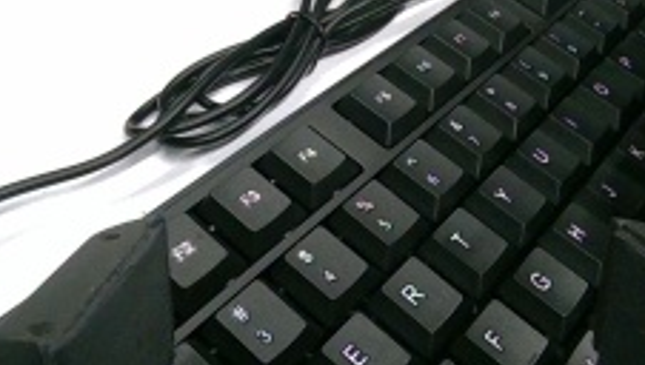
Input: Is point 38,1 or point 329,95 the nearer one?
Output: Between point 38,1 and point 329,95, the lens is nearest to point 329,95.
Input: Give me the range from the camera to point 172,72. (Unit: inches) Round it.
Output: Point 172,72 appears at a camera distance of 7 inches.
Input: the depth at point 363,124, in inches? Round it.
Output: From the lens, point 363,124 is about 6 inches away.
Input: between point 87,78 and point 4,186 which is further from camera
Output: For point 87,78 versus point 4,186, the deeper object is point 87,78.
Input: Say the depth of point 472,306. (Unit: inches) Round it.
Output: From the lens, point 472,306 is about 5 inches away.
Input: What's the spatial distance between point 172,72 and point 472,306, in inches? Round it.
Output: Measured in 3D, the distance from point 172,72 to point 472,306 is 4 inches.
